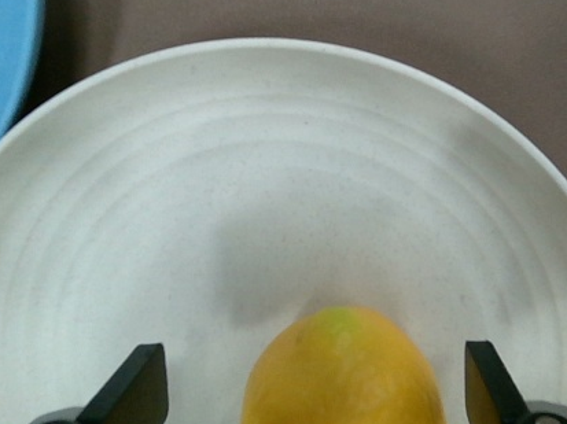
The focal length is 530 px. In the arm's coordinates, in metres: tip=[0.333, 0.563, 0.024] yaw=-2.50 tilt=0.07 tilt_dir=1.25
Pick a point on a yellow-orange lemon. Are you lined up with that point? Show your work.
Yellow-orange lemon: pixel (348, 410)
Going straight down, the gripper lands at: (315, 353)
Offset right in the image ≈ 0.011 m
Offset up in the image ≈ -0.002 m
Image right, in the arm's axes = (cos(yaw), sin(yaw)) = (cos(-2.50), sin(-2.50)) = (-0.801, -0.598)
Image up, in the arm's axes = (-sin(yaw), cos(yaw)) = (0.598, -0.801)
Move = offset right * image right + offset up * image up = 0.011 * (-0.801, -0.598) + (-0.002) * (0.598, -0.801) = (-0.010, -0.005) m
Target = tip + move = (0.333, 0.563) + (-0.010, -0.005) = (0.323, 0.558) m
Length of the move = sqrt((-0.010)^2 + (-0.005)^2) = 0.011 m
Lined up (within 0.02 m)? 0.011 < 0.02, so yes
